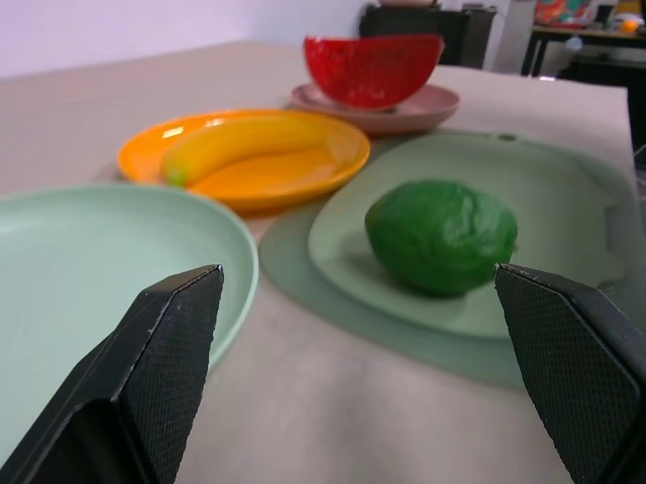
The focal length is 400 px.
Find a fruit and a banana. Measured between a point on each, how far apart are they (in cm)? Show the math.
Fruit: at (440, 234), depth ≈ 16.4 cm
Banana: at (220, 145), depth ≈ 33.5 cm
Difference across the image ≈ 15.7 cm
Depth difference = 33.5 - 16.4 = 17.1 cm
Total distance = sqrt(difference across the image^2 + depth difference^2) = sqrt(15.7^2 + 17.1^2) = 23.2 cm
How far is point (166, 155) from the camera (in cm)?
30.6
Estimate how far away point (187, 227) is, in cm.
22.4
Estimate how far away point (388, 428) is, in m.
0.14
